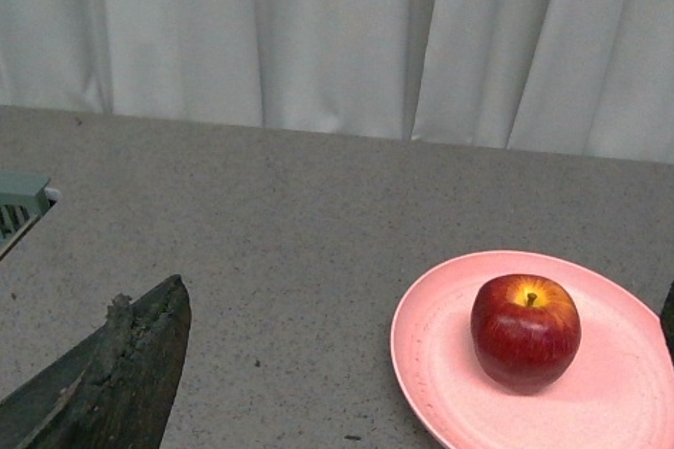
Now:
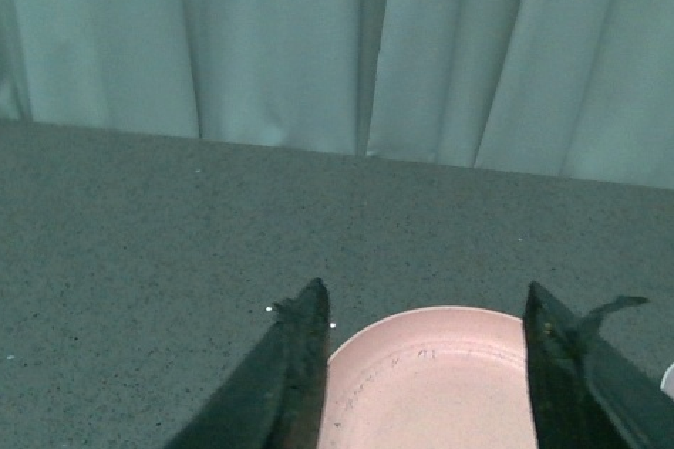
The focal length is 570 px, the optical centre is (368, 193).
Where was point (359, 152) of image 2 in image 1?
[405, 137]
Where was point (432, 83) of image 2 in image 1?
[471, 73]
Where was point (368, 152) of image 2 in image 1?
[413, 137]
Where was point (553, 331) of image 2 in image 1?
on the gripper
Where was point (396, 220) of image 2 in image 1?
[444, 191]
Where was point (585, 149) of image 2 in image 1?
[605, 130]
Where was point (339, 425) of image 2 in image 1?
[420, 341]
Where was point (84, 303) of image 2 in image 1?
[192, 256]
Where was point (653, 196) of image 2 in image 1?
[666, 171]
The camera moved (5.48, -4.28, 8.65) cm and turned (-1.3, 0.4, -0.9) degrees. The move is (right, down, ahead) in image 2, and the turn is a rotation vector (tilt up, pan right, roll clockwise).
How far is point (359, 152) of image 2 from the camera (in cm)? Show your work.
Same point in image 1: (405, 137)
Lens distortion: small
Without the rotation = (405, 137) rotated by (1.3, -0.4, 0.9) degrees = (402, 124)
Parallax in x = 402 - 359 = 43 px
Pixels from centre = 402 - 368 = 34 px
Depth = (focal length * move right - pixels from centre * move ahead) / parallax = (570 * 5.48 - 34 * 8.65) / 43 = (3123.6 - 294.1) / 43 = 2829.5 / 43 = 65.8 cm
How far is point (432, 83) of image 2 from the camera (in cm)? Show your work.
Same point in image 1: (471, 73)
Lens distortion: small
Without the rotation = (471, 73) rotated by (1.3, -0.4, 0.9) degrees = (469, 61)
Parallax in x = 469 - 432 = 37 px
Pixels from centre = 469 - 368 = 101 px
Depth = (focal length * move right - pixels from centre * move ahead) / parallax = (570 * 5.48 - 101 * 8.65) / 37 = (3123.6 - 873.65) / 37 = 2249.95 / 37 = 60.8 cm
